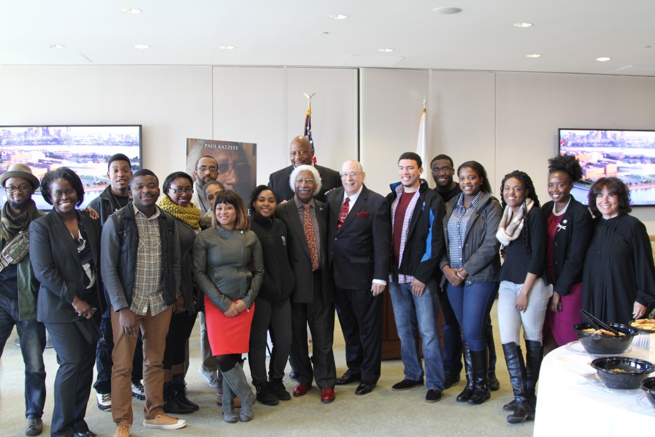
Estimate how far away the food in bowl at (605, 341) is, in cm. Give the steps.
Edge pixels: (574, 330), (638, 332)
Physical span ≈ 26.7 cm
Apparent span = sqrt((638 - 574)^2 + (332 - 330)^2) = 64 px
Focal length ≈ 580 px
Depth = focal length * physical span / apparent span = 580 * 26.7 / 64 = 242.0 cm
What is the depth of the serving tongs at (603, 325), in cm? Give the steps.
Edge pixels: (580, 311), (621, 335)
Physical span ≈ 20.9 cm
Apparent span = sqrt((621 - 580)^2 + (335 - 311)^2) = 48 px
Depth = focal length * physical span / apparent span = 580 * 20.9 / 48 = 252.5 cm
